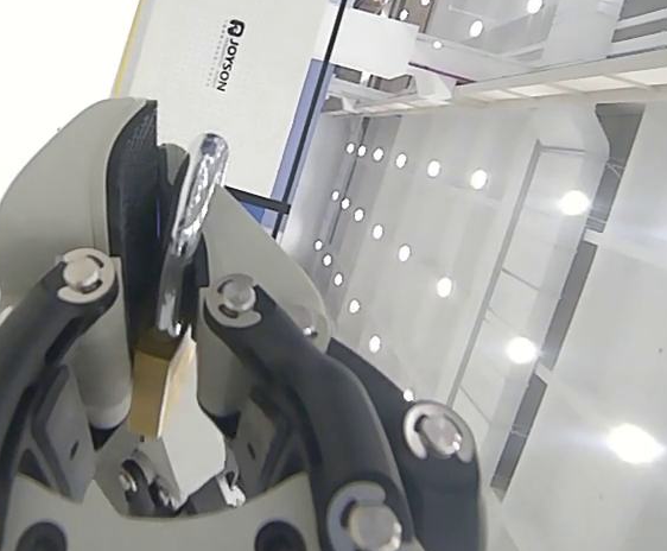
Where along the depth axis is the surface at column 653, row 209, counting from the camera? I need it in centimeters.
510.6 cm.
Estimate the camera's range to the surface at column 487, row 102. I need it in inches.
238.1 in.
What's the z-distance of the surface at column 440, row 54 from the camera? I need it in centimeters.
562.0 cm.
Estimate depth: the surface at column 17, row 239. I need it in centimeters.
9.8 cm.
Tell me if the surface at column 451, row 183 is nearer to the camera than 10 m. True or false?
True.
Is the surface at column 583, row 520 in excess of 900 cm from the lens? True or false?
False.
